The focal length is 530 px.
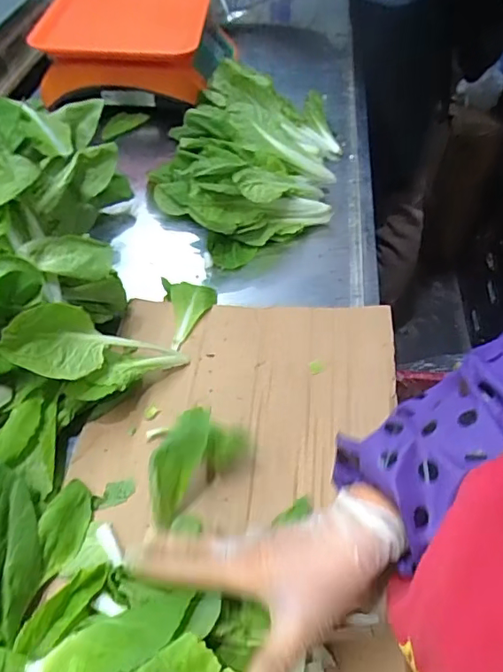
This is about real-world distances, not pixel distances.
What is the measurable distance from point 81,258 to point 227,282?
0.633ft

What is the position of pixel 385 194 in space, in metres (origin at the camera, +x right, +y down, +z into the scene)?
(0.289, -0.304, 1.131)

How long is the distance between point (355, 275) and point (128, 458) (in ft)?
1.079

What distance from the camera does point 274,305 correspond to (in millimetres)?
582

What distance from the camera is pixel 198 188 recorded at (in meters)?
0.585

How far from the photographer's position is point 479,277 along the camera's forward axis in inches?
55.97

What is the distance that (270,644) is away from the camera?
29.6 centimetres

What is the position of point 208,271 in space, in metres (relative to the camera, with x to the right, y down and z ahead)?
(-0.051, -0.076, 0.626)

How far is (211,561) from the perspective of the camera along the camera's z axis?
0.338 meters

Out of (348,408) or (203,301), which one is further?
(203,301)

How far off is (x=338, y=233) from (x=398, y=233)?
1.936 ft

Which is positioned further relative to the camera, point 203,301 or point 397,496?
point 203,301

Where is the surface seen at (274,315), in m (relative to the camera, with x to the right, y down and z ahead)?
(0.025, -0.022, 0.559)

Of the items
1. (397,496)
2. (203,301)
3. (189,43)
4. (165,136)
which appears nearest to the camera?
(397,496)

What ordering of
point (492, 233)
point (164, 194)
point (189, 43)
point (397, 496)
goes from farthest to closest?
point (492, 233) > point (189, 43) > point (164, 194) > point (397, 496)

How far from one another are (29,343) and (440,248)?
4.320 ft

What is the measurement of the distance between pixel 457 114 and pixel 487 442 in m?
1.375

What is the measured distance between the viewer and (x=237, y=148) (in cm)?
65.5

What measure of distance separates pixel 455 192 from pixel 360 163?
0.769 m

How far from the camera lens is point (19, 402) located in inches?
17.30

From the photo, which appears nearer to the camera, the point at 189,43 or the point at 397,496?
the point at 397,496

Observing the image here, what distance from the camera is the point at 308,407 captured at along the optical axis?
49.6cm

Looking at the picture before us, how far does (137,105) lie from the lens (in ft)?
2.594
